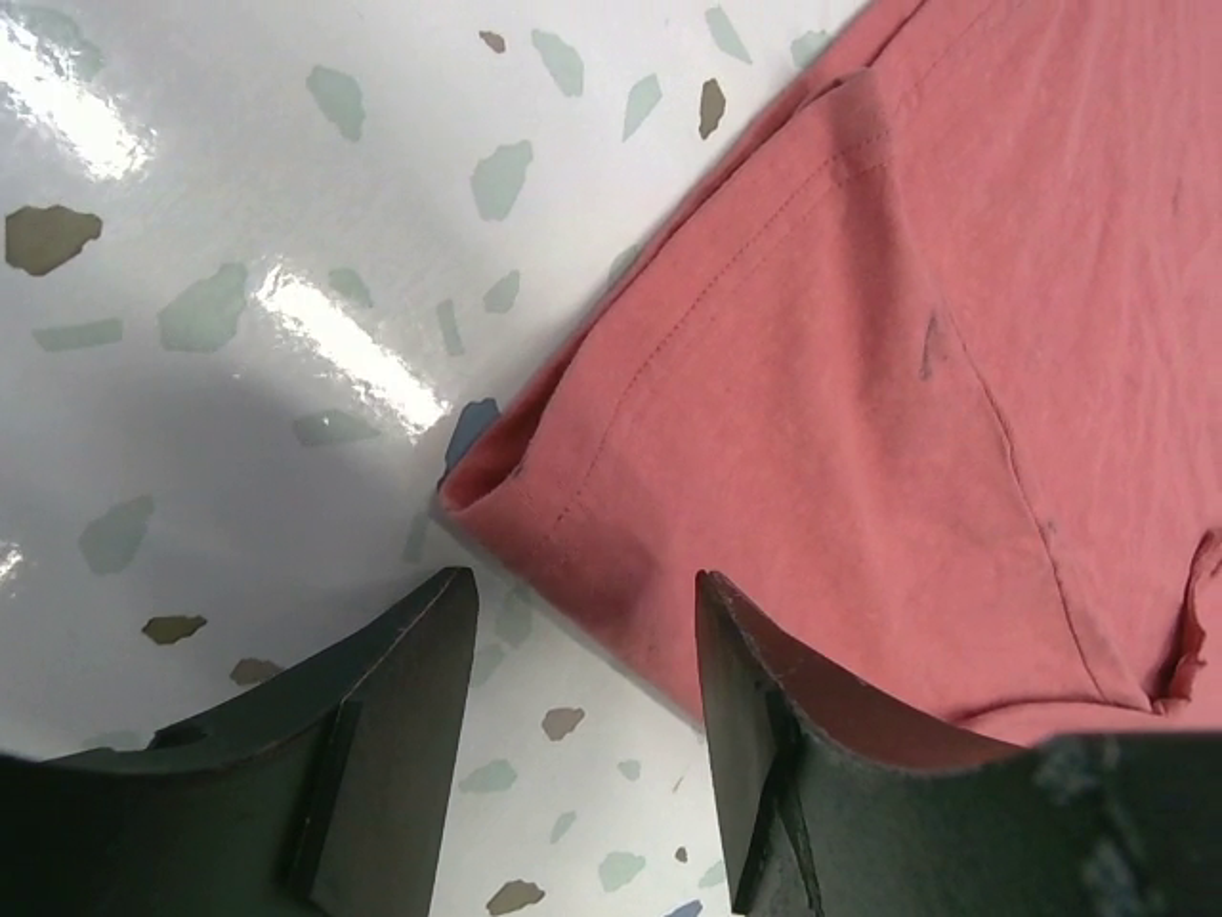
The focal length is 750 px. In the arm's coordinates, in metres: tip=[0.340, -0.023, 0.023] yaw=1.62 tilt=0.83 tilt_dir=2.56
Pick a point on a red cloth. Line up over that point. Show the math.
Red cloth: at (902, 386)
Spot straight below the gripper: (558, 573)
Offset right in the image ≈ 0.110 m
Offset up in the image ≈ 0.035 m
Image right, in the arm's axes = (cos(yaw), sin(yaw)) = (cos(1.62), sin(1.62)) = (-0.049, 0.999)
Image up, in the arm's axes = (-sin(yaw), cos(yaw)) = (-0.999, -0.049)
Move = offset right × image right + offset up × image up = 0.110 × (-0.049, 0.999) + 0.035 × (-0.999, -0.049) = (-0.040, 0.108) m
Goal = tip + move = (0.340, -0.023) + (-0.040, 0.108) = (0.300, 0.085) m
Length of the move = √((-0.040)² + 0.108²) = 0.115 m
Lined up before moving (within 0.02 m)? 0.115 ≥ 0.02, so no
